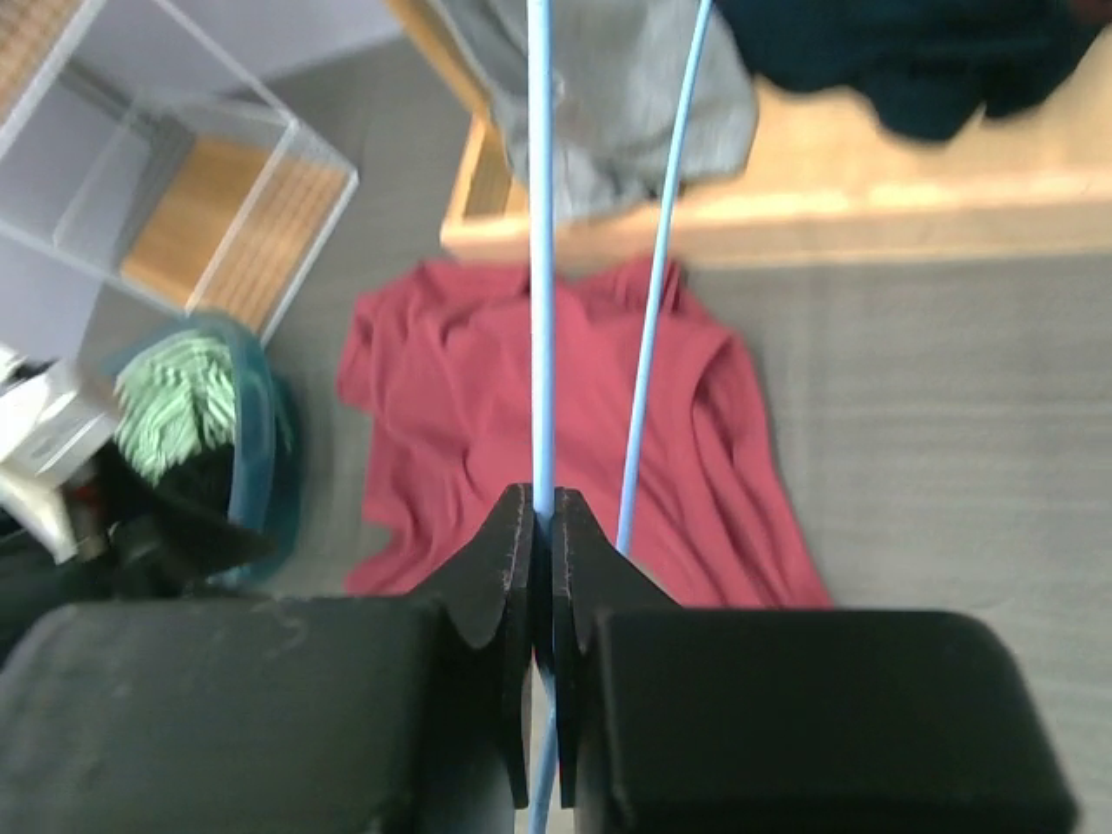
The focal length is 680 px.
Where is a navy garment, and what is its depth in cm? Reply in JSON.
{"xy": [928, 61], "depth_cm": 37.5}
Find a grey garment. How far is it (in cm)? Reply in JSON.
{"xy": [619, 51], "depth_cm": 41.6}
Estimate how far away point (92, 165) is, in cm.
82.2
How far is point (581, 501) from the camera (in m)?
0.130
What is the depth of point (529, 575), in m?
0.092
